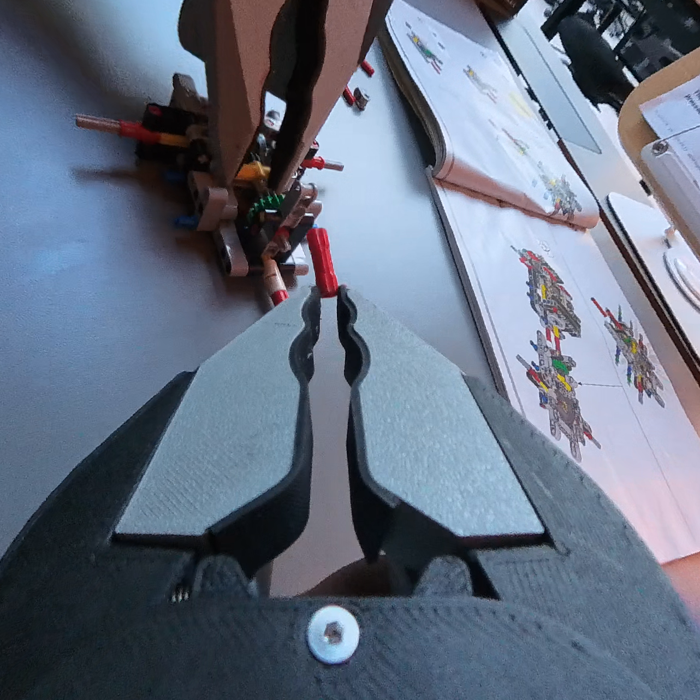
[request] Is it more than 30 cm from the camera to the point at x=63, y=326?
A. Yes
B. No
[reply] B
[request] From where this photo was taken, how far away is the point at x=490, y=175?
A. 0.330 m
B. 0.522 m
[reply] A
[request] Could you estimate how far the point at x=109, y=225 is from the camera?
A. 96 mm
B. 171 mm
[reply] B
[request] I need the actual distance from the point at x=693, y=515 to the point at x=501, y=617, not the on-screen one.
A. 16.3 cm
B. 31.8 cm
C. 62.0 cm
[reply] B
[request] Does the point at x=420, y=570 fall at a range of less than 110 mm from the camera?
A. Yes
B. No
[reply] A
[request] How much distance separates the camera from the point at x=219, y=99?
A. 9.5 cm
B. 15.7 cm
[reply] B
